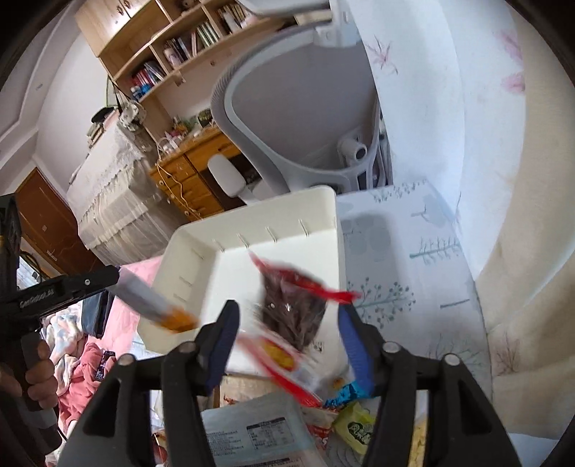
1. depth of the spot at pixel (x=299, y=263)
13.4 in
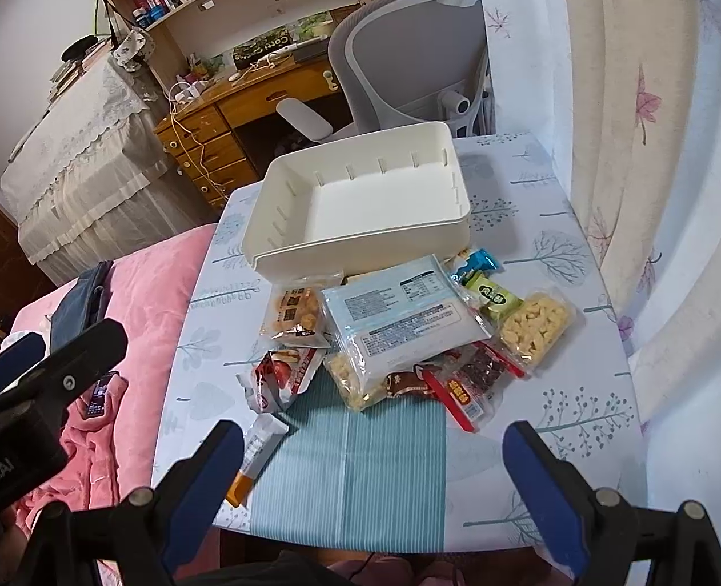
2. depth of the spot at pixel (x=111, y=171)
49.8 in
